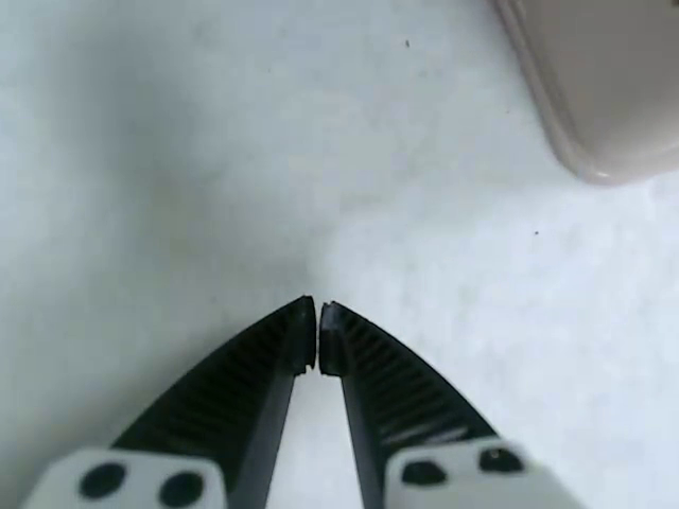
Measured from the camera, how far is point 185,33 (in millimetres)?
172

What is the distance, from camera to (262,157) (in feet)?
0.54

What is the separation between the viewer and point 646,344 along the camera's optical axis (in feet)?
0.54

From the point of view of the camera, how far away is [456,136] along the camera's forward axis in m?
0.17

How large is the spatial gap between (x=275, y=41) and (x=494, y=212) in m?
0.10

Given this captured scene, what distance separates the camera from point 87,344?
151 mm

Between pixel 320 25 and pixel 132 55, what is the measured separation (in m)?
0.07

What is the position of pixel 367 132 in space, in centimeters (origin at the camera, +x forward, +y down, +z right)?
(17.0, -4.0, 1.2)

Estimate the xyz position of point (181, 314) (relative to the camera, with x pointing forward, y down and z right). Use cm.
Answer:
(15.4, 2.2, -4.9)

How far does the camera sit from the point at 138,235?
0.16 meters

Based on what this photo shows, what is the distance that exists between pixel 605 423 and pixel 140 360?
151mm

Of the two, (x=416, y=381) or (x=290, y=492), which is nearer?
(x=416, y=381)

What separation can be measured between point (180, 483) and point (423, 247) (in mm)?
112

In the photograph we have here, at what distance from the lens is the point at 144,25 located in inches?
6.74

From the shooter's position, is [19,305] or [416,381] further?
[19,305]

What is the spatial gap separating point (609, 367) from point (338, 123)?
0.12 m

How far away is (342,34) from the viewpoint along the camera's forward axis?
176 mm

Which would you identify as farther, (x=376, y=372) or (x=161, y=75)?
(x=161, y=75)

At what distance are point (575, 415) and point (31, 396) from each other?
0.563 ft

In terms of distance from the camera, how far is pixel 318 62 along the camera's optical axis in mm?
173

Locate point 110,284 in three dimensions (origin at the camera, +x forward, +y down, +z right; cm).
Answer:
(15.5, 1.3, -7.1)
